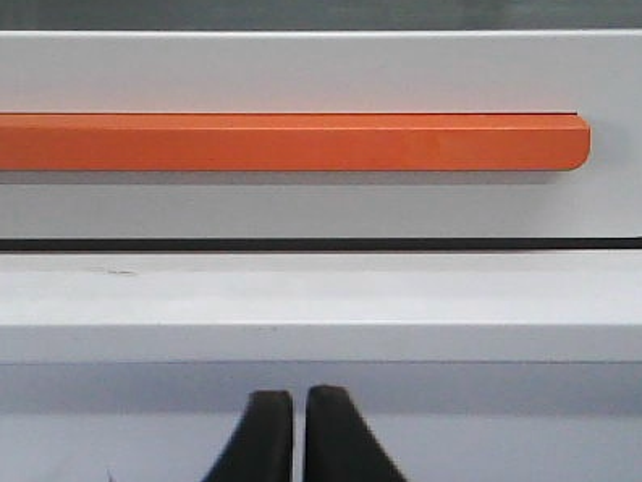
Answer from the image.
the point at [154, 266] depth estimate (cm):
39
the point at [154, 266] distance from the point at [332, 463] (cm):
31
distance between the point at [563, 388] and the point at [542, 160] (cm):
11
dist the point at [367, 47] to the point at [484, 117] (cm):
6
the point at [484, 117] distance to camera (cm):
39
